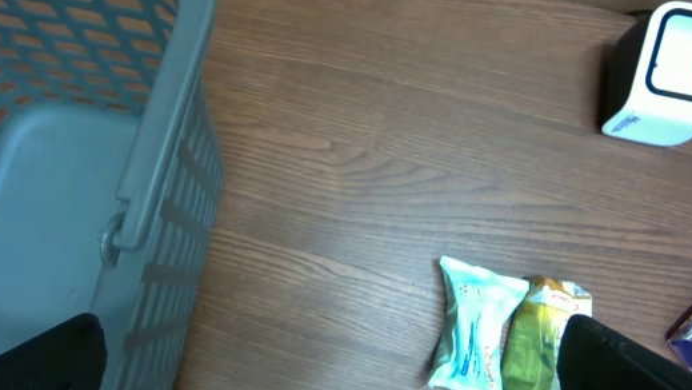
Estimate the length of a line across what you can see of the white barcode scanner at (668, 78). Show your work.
Real size ~ 14.3 cm
Opposite edges: (654, 145), (684, 2)
Size in the image = sqrt((684 - 654)**2 + (145 - 2)**2) = 146 px
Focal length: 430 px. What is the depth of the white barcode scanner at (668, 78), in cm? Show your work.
Depth = focal length * real size / size in the image = 430 * 14.3 / 146 = 42.1 cm
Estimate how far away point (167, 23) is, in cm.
29.1
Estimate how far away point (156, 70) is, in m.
0.364
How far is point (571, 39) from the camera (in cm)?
51.4
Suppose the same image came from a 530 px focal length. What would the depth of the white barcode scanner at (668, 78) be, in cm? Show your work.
Depth = focal length * real size / size in the image = 530 * 14.3 / 146 = 51.9 cm
